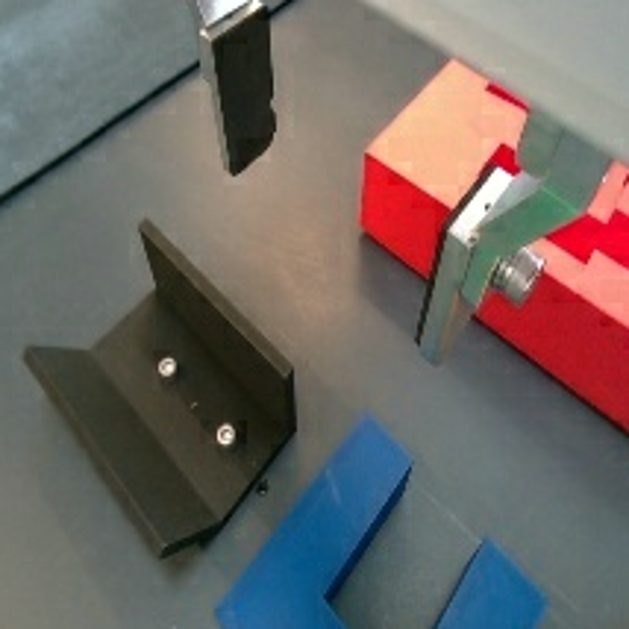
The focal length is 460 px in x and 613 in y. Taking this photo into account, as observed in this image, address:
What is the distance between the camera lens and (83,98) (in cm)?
37.8

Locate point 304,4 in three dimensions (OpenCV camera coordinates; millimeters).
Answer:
(-11, -250, 495)

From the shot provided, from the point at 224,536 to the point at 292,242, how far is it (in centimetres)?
16.1

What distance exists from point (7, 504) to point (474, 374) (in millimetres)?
268

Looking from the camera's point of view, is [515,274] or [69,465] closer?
[515,274]

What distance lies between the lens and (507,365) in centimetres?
28.1

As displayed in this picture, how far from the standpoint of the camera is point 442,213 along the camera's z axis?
0.27 metres

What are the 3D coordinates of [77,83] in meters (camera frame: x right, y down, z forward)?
(-0.195, -0.143, 0.376)

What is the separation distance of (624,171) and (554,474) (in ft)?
0.53

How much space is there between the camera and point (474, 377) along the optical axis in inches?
10.88

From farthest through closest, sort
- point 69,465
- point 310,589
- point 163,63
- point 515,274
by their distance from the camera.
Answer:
point 163,63
point 69,465
point 310,589
point 515,274

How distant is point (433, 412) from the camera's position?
0.27 metres

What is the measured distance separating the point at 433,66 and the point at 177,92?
24.0 cm

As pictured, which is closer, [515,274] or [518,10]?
[518,10]

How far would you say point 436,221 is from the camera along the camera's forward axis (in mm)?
280

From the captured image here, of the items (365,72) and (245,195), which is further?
(365,72)

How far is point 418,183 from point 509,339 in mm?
92

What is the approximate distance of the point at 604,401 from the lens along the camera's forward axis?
25.7cm

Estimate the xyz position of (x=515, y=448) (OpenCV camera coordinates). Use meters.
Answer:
(0.112, 0.056, 0.255)

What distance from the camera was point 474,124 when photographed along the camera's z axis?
12.04 inches

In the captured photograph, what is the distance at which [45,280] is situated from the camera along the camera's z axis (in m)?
0.31

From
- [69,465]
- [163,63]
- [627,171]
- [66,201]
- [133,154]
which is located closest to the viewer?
[69,465]

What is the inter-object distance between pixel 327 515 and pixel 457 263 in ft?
0.41
